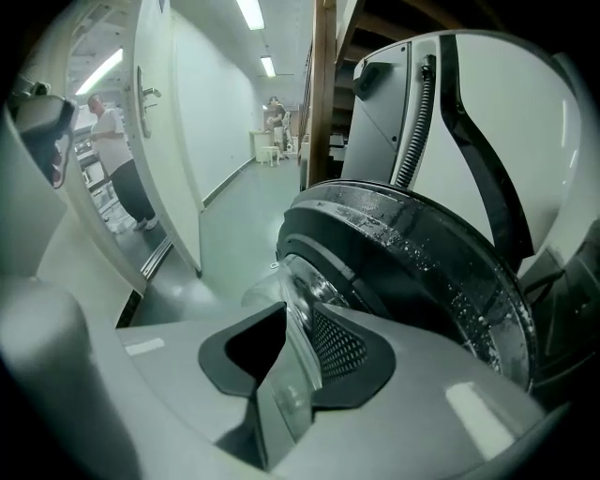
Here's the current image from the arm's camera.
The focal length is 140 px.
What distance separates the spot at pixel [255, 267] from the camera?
approx. 88.0 centimetres
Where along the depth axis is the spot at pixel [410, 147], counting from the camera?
approx. 23.2 centimetres
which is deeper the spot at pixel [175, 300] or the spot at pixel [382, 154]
the spot at pixel [175, 300]
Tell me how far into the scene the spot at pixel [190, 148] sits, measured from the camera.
approx. 115.2 centimetres
